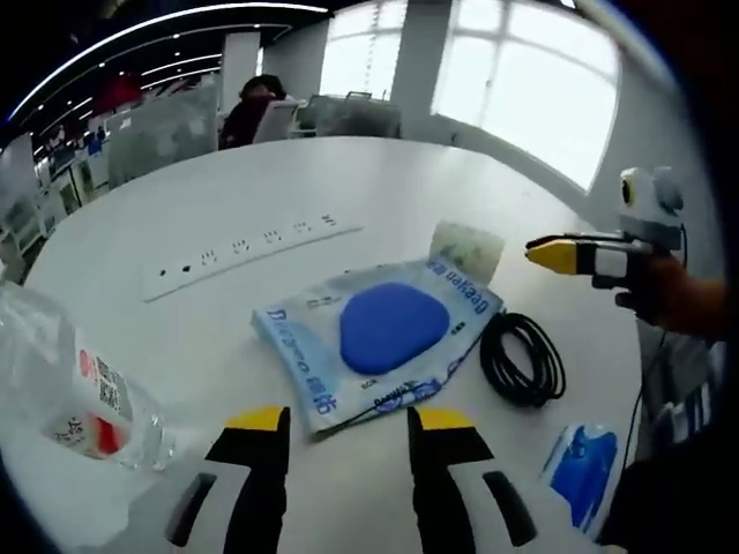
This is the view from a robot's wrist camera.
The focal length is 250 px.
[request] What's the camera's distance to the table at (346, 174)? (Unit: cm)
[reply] Close to 47.6 centimetres.
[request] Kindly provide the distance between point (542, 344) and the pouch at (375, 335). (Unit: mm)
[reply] Looks like 192 millimetres.
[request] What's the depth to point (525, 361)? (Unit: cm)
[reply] The camera is 20.8 centimetres from point (525, 361).
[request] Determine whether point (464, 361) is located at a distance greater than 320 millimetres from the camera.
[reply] No
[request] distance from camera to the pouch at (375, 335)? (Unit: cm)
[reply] 19.8 centimetres.
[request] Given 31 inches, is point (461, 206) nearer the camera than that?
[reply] Yes
